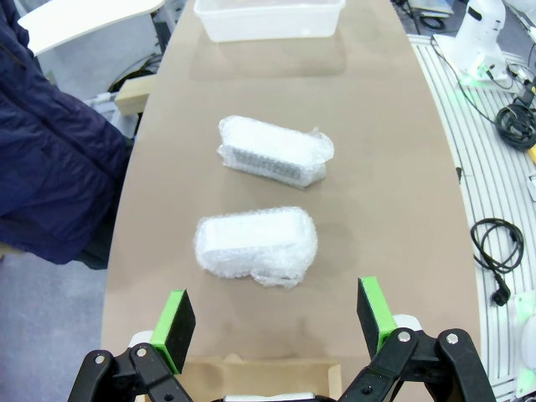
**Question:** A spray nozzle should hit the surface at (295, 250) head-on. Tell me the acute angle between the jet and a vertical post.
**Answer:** 16°.

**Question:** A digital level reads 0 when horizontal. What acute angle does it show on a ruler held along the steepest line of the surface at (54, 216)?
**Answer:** 75°.

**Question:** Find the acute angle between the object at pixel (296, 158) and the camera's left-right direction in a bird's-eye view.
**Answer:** 17°.

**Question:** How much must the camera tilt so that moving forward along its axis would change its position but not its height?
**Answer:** 66°.

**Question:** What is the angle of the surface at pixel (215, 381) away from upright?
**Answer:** 89°.

